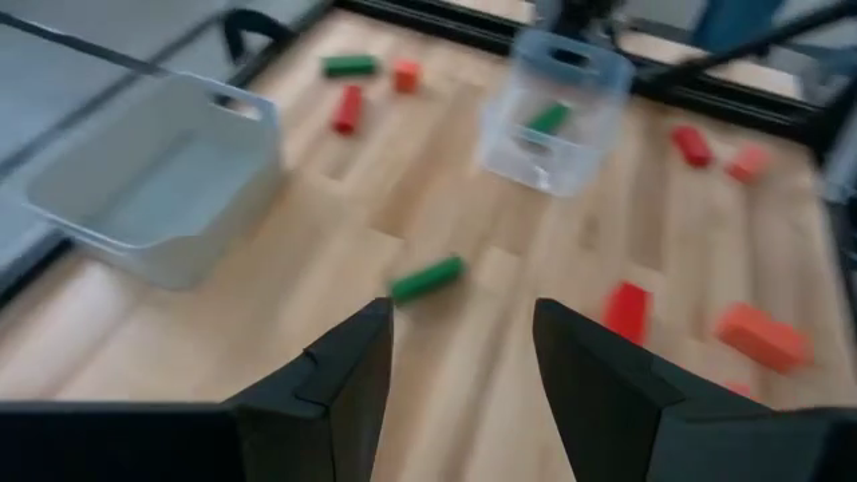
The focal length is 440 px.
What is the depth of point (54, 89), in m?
1.833
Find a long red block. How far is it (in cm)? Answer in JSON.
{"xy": [626, 312], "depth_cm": 38.0}
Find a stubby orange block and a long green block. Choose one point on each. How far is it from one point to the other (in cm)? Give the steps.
Stubby orange block: at (757, 335), depth ≈ 38.0 cm
Long green block: at (442, 273), depth ≈ 39.2 cm
Offset in the image plane ≈ 28.4 cm
Depth offset = 39.2 - 38.0 = 1.2 cm
Distance = √(offset in the image plane² + depth offset²) = √(28.4² + 1.2²) = 28.4 cm
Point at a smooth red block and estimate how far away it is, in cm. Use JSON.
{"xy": [688, 139], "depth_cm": 55.4}
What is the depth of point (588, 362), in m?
0.078
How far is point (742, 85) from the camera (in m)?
0.622
